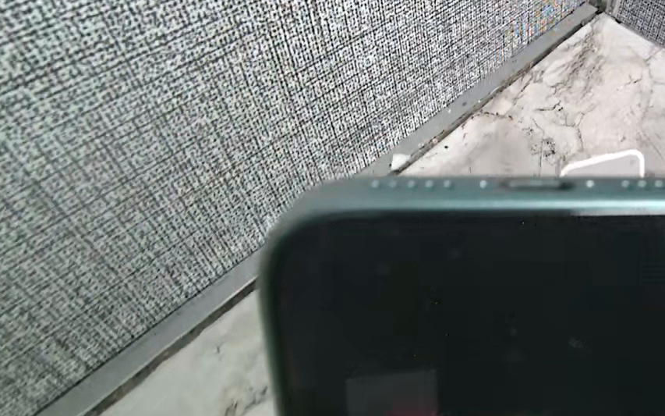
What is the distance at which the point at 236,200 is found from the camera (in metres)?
0.464

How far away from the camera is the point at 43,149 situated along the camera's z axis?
0.362 m

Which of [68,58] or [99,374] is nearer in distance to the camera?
[68,58]

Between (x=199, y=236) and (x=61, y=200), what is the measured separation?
0.327 ft

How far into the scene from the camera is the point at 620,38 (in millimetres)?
547

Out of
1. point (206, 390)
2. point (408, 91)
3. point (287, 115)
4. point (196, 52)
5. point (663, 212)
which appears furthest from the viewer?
point (408, 91)

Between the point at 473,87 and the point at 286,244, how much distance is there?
21.05 inches

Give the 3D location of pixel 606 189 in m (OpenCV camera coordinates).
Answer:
(0.034, -0.002, 0.060)

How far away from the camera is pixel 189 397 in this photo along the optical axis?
420 mm

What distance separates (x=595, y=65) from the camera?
527 mm

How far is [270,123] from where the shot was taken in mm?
443

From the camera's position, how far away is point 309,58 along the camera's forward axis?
0.427 metres

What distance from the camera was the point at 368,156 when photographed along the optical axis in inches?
20.78

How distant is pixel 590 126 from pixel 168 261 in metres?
0.385

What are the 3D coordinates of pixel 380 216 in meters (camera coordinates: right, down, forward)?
(0.006, 0.001, 0.066)

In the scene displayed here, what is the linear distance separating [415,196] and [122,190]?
0.366 metres

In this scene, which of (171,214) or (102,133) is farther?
(171,214)

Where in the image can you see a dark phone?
[521,350]
